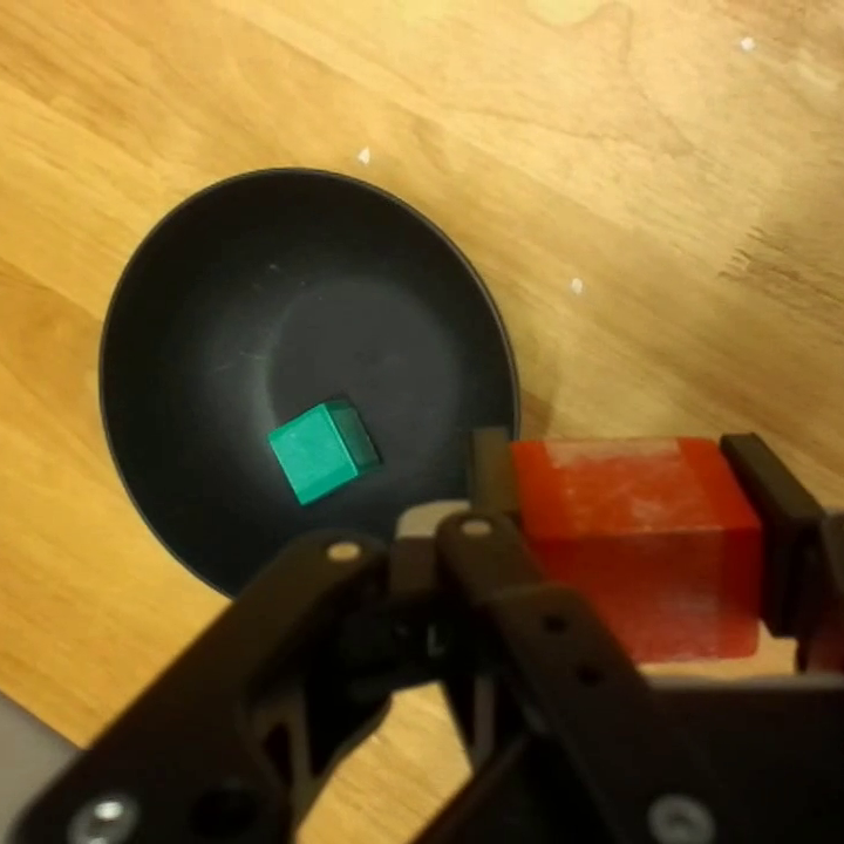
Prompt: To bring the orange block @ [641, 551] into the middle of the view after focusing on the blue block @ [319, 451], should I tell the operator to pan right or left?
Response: right

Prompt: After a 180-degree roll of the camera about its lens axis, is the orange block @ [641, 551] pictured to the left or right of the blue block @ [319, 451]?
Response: left

